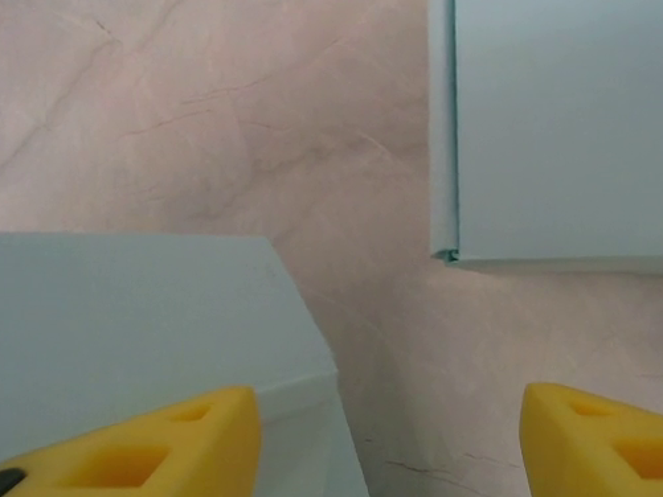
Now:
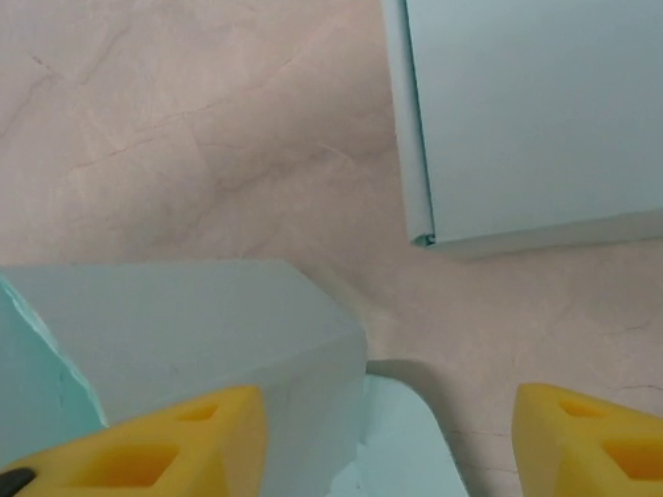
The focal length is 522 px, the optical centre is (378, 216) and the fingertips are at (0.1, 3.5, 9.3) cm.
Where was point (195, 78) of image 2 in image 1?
[242, 53]
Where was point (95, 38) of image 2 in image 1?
[153, 6]
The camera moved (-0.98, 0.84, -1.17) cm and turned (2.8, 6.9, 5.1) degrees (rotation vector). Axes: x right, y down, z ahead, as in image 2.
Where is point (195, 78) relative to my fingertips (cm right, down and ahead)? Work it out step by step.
Match in image 1: (242, 53)
Lens distortion: small
Without the rotation = (242, 53) rotated by (-2.8, -6.9, -5.1) degrees = (161, 90)
Shift in x = 161 − 195 = -34 px
Pixels from centre = 161 − 378 = -217 px
Depth = (focal length × move right − pixels from centre × move ahead) ÷ shift = (522 × (-0.98) − (-217) × (-1.17)) ÷ (-34) = (-511.56 − 253.89) ÷ (-34) = -765.45 ÷ (-34) = 22.5 cm
Right of the camera = (x − centre x) × depth ÷ focal length = (195 − 378) × 22.5 ÷ 522 = -7.9 cm
Down from the camera = (y − centre y) × depth ÷ focal length = (78 − 216) × 22.5 ÷ 522 = -5.9 cm
Offset = (right, down, depth) − fingertips = (-7.9, -5.9, 22.5) − (0.1, 3.5, 9.3) = (-8.0, -9.4, 13.2) cm
Between the fingers? no
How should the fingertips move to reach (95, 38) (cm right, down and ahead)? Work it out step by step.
Match in image 1: (153, 6)
Lens distortion: small
Without the rotation = (153, 6) rotated by (-2.8, -6.9, -5.1) degrees = (61, 47)
Shift in x = 61 − 95 = -34 px
Pixels from centre = 61 − 378 = -317 px
Depth = (focal length × move right − pixels from centre × move ahead) ÷ shift = (522 × (-0.98) − (-317) × (-1.17)) ÷ (-34) = (-511.56 − 370.89) ÷ (-34) = -882.45 ÷ (-34) = 26.0 cm
Right of the camera ≈ -14.3 cm
Down from the camera ≈ -8.9 cm
Offset = (right, down, depth) − fingertips = (-14.3, -8.9, 26.0) − (0.1, 3.5, 9.3) = (-14.4, -12.4, 16.7) cm
Between the fingers? no
